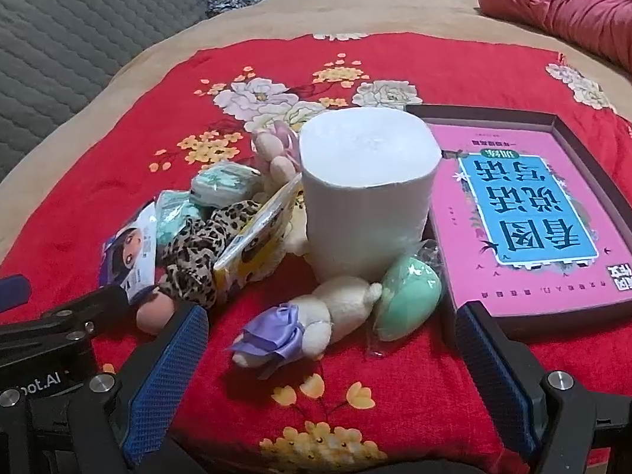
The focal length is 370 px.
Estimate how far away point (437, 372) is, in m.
0.225
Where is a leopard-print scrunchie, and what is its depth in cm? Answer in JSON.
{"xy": [199, 246], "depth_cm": 24.2}
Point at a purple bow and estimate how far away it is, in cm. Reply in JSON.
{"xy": [273, 331], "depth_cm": 21.1}
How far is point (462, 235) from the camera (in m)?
0.314
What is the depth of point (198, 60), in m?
0.711
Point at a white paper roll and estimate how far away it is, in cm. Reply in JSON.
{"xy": [368, 192], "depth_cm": 20.8}
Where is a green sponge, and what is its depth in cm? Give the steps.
Pixel: (409, 296)
Opposite edges: (399, 339), (420, 256)
Apparent size = √((420 - 399)² + (339 - 256)²) = 86 px
True size ≈ 5.8 cm
Distance = focal length · true size / apparent size = 370 · 5.8 / 86 = 25.0 cm
